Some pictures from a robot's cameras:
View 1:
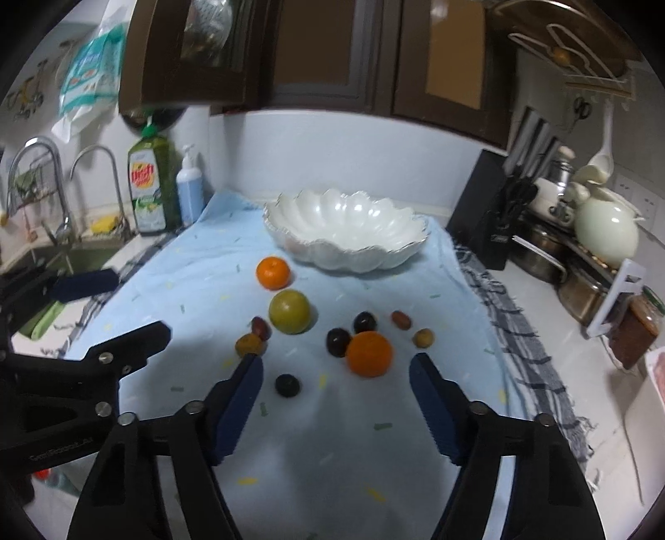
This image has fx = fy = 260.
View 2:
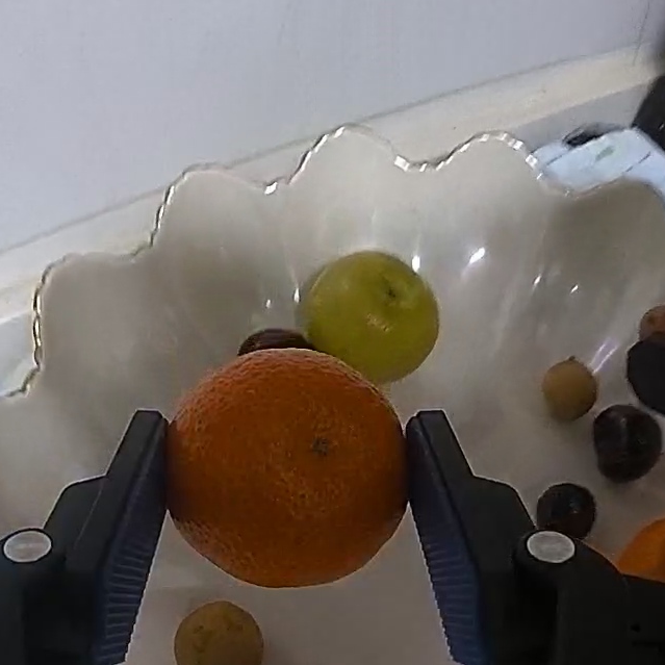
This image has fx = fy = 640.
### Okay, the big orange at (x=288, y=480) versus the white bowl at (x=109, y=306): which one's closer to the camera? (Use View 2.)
the big orange

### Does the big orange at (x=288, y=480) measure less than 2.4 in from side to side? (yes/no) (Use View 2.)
yes

